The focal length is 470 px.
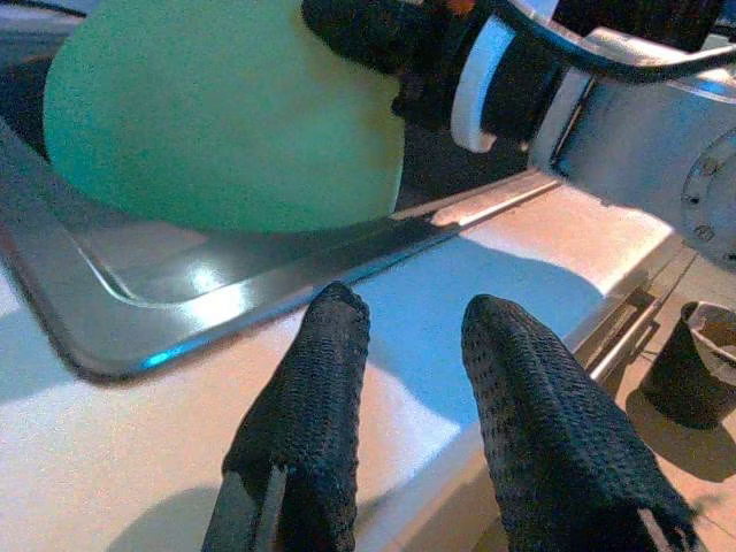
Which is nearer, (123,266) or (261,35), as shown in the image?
(123,266)

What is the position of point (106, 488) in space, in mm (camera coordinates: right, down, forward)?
(-57, 45, 101)

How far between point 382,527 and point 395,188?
6.37 inches

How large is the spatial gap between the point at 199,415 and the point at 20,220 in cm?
10.9

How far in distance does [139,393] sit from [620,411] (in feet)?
0.354

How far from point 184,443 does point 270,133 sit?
0.491 feet

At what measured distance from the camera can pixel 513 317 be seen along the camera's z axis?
3.19 inches

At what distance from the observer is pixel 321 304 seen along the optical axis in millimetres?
90

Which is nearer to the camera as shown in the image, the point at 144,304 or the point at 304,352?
the point at 304,352

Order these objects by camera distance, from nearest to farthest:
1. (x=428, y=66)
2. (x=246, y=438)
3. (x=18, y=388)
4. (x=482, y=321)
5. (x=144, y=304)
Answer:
1. (x=246, y=438)
2. (x=482, y=321)
3. (x=18, y=388)
4. (x=144, y=304)
5. (x=428, y=66)

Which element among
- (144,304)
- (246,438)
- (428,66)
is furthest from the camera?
(428,66)

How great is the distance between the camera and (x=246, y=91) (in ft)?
0.694

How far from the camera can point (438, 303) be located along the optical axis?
171 mm

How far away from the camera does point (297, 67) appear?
8.22 inches

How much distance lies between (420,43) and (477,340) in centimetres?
14.0

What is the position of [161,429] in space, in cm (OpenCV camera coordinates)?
(-5.0, 3.6, 11.2)

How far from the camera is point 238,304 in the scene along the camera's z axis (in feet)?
0.476

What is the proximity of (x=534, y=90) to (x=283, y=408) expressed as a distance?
0.163 m

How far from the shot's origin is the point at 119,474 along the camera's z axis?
104 mm

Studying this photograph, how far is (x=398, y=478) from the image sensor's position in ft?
0.382

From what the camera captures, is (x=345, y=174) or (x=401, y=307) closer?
(x=401, y=307)

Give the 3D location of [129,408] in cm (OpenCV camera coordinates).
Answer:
(-6.0, 3.2, 11.5)

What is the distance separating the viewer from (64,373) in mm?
120
